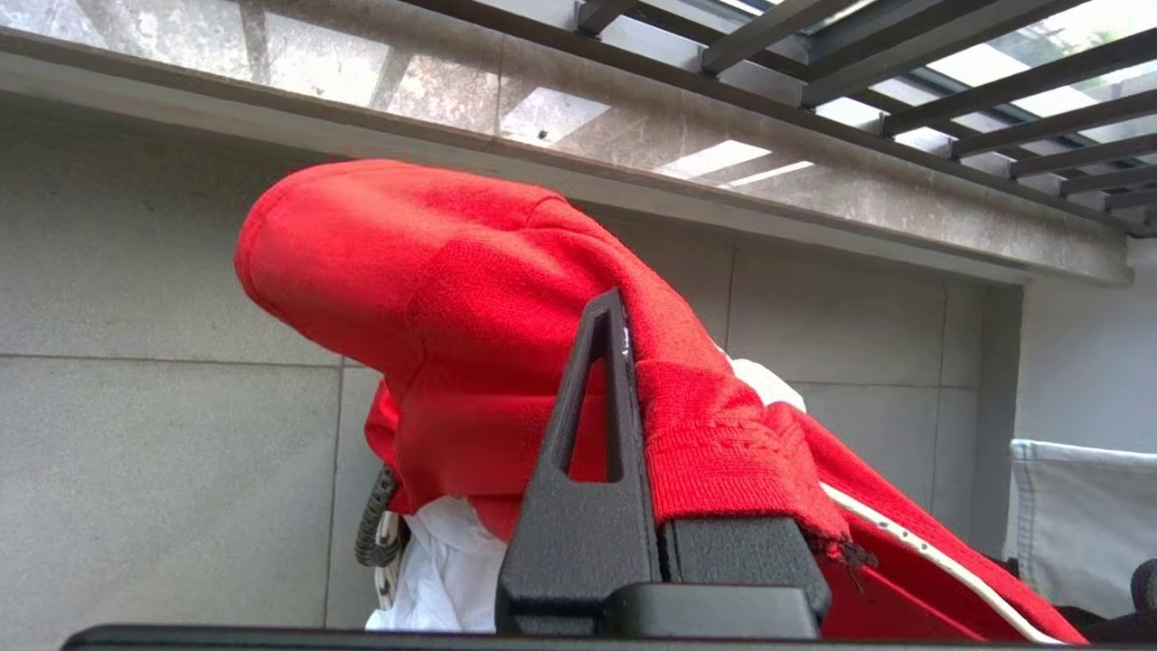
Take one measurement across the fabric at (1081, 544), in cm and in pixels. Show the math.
Actual size ≈ 17.2 cm
Edges: (1078, 606), (1086, 447)
Apparent size = √((1086 − 1078)² + (606 − 447)²) = 159 px
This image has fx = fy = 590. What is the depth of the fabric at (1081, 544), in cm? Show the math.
Depth = focal length × actual size / apparent size = 590 × 17.2 / 159 = 63.8 cm
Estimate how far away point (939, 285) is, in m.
1.292
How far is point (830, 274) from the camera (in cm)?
113.5
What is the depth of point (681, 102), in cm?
61.6
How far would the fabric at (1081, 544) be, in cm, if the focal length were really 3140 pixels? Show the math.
Depth = focal length × actual size / apparent size = 3140 × 17.2 / 159 = 339.7 cm
